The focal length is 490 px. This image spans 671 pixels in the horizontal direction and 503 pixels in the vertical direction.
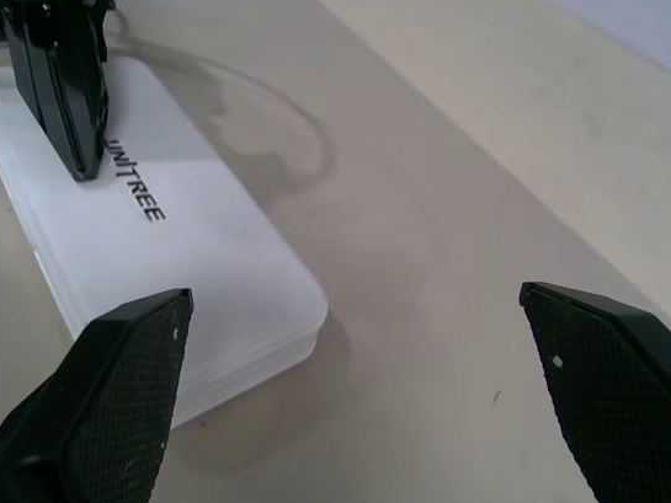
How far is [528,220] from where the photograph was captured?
0.946 ft

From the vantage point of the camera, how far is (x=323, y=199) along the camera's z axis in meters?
0.253

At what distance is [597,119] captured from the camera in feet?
1.307

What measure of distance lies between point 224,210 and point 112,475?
0.146 metres

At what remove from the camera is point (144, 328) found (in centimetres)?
7.7

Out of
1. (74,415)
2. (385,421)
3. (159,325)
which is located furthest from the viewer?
(385,421)

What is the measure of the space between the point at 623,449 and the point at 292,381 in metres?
0.129

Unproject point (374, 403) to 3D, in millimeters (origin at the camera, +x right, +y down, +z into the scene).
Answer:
(15, 59, 186)

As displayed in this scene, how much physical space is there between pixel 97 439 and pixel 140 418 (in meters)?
0.013

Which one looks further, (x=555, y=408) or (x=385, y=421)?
(x=385, y=421)

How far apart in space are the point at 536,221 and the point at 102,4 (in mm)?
250

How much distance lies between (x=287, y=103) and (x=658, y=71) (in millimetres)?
409

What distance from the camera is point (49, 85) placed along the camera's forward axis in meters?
0.195

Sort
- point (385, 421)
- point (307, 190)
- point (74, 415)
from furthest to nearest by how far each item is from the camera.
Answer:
point (307, 190) → point (385, 421) → point (74, 415)

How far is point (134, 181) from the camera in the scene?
201 millimetres

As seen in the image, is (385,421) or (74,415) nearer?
(74,415)

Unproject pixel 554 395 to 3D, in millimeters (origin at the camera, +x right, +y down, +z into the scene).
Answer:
(41, 27, 91)

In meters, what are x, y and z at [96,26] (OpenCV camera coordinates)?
(-0.103, -0.097, 0.206)

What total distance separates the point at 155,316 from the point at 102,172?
14.4 centimetres

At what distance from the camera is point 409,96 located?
0.357 metres

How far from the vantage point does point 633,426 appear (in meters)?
0.068

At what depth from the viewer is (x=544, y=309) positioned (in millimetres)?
96
